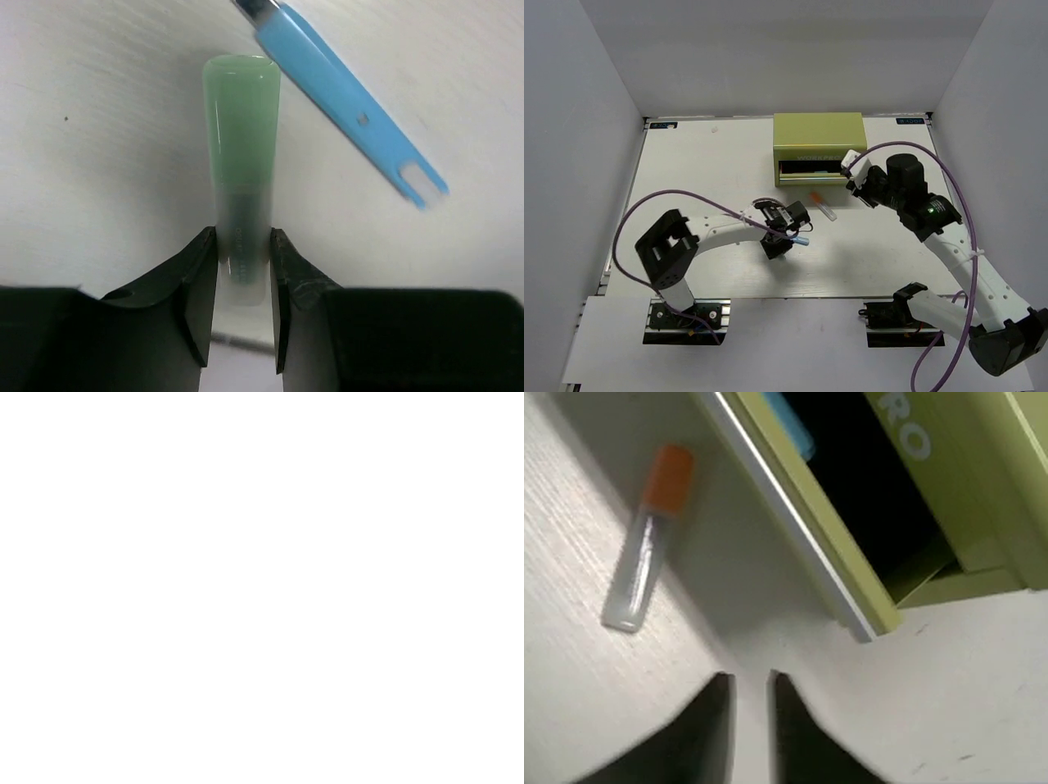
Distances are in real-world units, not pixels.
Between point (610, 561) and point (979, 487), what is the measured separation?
220mm

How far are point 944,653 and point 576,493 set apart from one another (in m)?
0.29

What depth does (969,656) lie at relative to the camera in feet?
1.54

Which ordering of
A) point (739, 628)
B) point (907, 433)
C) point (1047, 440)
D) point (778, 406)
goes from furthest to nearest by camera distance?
point (739, 628) > point (778, 406) > point (907, 433) > point (1047, 440)

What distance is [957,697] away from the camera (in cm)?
45.9

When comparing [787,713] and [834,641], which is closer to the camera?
[787,713]

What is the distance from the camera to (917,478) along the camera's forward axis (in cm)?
28.0

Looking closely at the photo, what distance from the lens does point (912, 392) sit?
25.4cm

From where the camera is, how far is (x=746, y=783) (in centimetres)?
37.9

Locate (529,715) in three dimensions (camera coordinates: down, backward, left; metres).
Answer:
(0.073, -0.332, 0.147)

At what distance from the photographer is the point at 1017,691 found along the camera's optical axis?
0.48m

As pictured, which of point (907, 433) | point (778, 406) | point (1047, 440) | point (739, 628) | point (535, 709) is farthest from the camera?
point (739, 628)

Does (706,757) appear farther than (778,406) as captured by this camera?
No

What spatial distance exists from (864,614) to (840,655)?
0.496 feet

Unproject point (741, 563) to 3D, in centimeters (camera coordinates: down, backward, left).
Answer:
(-1.6, -39.8, 2.9)

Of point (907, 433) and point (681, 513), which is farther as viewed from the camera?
point (681, 513)

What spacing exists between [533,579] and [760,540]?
14.7 cm

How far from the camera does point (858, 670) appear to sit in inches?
16.71

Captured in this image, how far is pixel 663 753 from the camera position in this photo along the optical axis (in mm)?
92

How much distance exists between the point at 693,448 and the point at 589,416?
0.221 ft

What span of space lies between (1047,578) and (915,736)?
0.22m

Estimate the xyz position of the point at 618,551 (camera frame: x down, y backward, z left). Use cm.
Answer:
(-2.3, -36.5, 10.4)

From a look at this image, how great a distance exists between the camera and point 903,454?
278 millimetres
